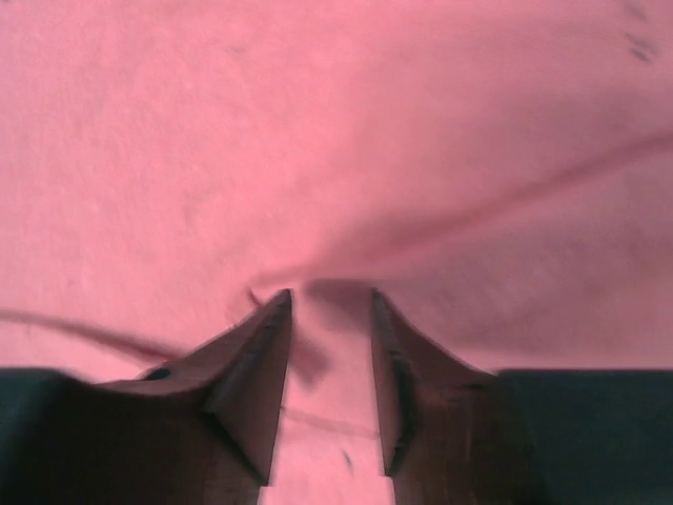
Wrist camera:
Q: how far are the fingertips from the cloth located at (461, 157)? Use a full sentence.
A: The cloth lies roughly 70 millimeters from the fingertips.
